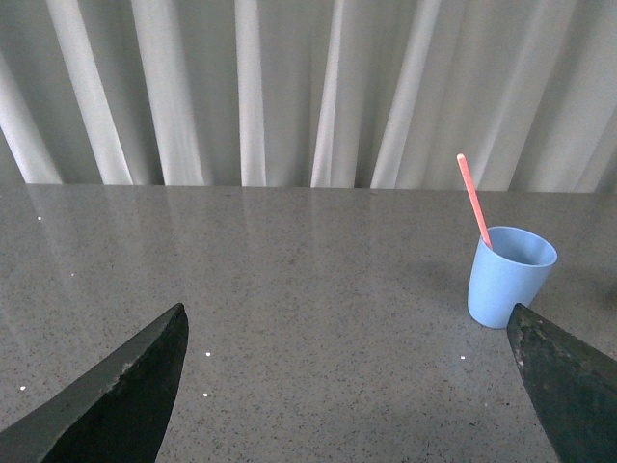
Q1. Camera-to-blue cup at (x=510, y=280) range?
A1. Roughly 394 millimetres.

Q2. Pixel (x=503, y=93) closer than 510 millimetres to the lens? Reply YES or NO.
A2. NO

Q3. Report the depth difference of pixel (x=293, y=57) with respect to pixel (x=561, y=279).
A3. It's 104 millimetres deeper.

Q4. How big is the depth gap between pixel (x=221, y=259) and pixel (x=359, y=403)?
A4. Close to 189 millimetres.

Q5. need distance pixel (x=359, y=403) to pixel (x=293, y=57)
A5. Just about 533 millimetres.

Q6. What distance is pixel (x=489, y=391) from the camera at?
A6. Maybe 372 millimetres.

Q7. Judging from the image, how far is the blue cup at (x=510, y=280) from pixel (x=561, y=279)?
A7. Around 195 millimetres.

